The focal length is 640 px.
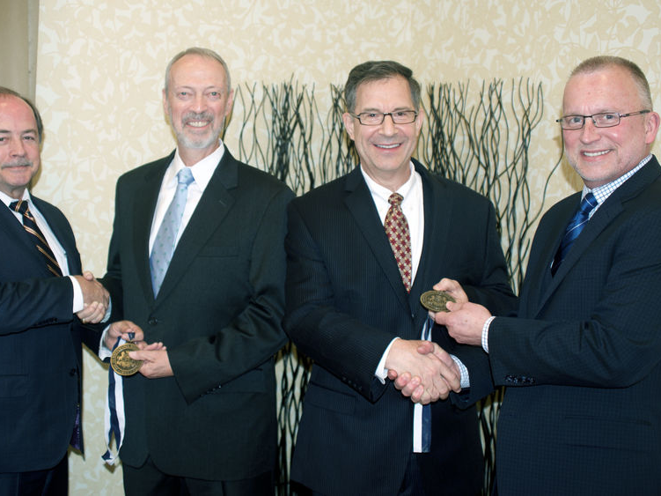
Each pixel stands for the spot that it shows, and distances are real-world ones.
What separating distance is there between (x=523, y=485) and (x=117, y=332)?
4.82 ft

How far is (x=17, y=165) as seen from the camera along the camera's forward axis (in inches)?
93.1

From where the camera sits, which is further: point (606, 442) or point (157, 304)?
point (157, 304)

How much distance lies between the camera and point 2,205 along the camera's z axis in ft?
7.62

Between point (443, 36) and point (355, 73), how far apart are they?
5.61ft

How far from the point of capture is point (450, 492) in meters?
2.14

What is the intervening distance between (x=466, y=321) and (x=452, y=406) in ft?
1.19

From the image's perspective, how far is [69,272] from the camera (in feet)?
8.38

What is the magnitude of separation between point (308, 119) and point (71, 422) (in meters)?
2.07

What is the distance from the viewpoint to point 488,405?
3.40m

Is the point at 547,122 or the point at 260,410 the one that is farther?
the point at 547,122

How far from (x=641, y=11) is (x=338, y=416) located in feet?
7.14

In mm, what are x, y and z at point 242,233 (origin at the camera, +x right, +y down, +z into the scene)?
(-324, -52, 2332)

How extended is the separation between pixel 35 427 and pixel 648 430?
198 cm

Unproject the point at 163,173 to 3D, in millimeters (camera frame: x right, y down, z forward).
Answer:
(-677, -299, 2559)

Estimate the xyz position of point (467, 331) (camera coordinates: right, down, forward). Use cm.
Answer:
(43, 26, 204)

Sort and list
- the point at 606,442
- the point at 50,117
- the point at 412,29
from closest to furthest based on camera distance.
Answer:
the point at 606,442, the point at 50,117, the point at 412,29

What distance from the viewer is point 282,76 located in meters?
3.63

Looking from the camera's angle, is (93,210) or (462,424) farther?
(93,210)

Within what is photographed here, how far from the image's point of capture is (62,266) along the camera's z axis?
253 cm

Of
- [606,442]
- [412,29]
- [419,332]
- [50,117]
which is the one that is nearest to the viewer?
[606,442]

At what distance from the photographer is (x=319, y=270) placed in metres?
2.24

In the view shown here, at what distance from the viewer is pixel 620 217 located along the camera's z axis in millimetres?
1858
